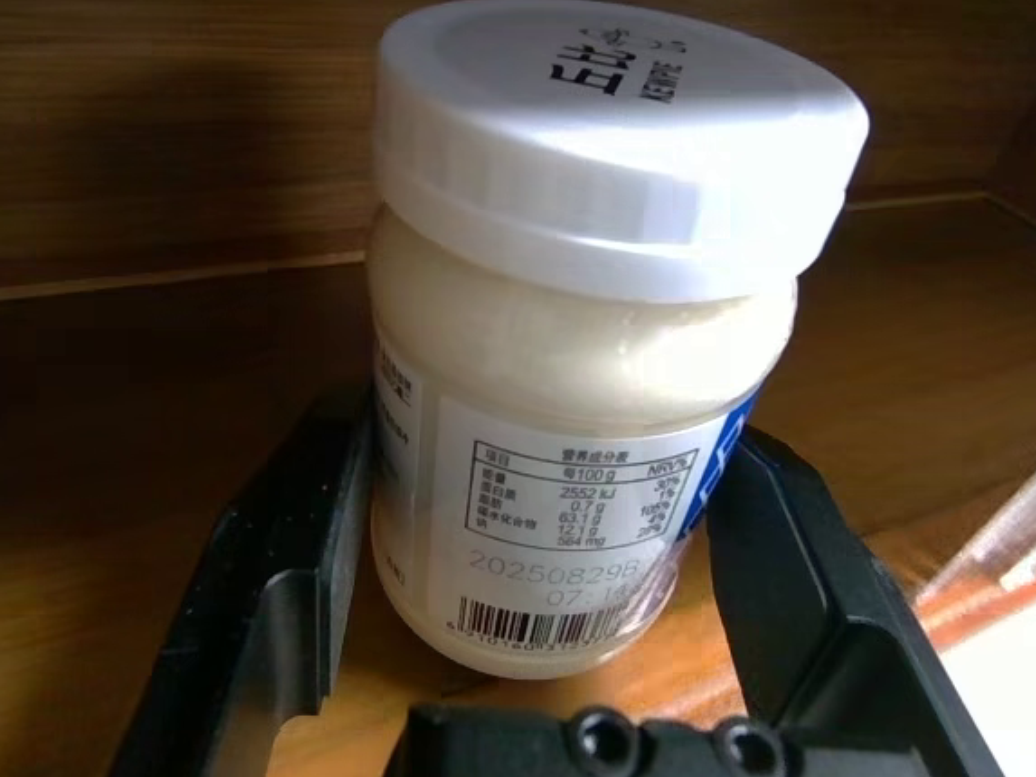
(1) Please work out how wide the white bottle seen at (x=613, y=181) is. Answer in mm. Just the number.
Solution: 45
(2) In the real world, how long is the white bottle seen at (x=613, y=181)? Answer in mm. Just the number.
Solution: 92
(3) Guess how far the white bottle seen at (x=613, y=181) is from the lens. Answer in mm. Just the number.
Solution: 59
